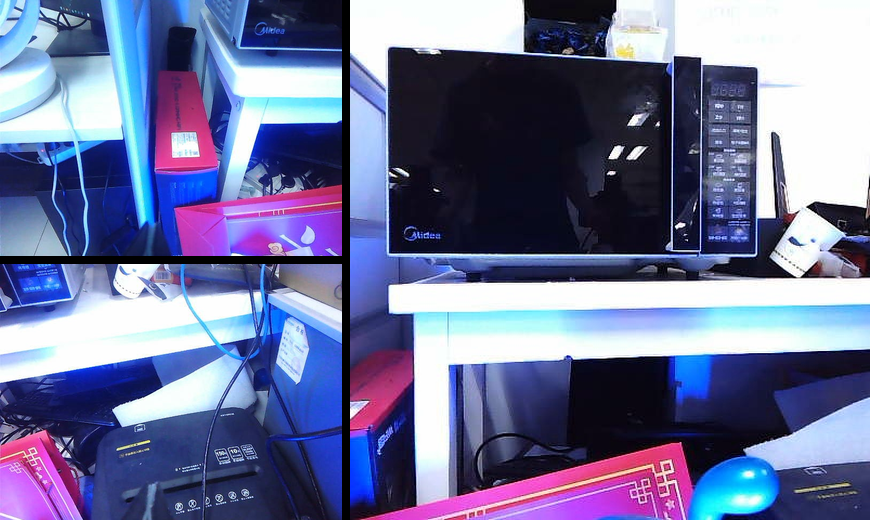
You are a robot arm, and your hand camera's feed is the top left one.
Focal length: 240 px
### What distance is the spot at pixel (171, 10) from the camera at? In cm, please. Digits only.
88

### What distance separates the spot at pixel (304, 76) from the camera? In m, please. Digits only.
0.28

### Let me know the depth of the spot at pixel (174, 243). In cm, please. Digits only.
50

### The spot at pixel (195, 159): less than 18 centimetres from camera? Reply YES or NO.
NO

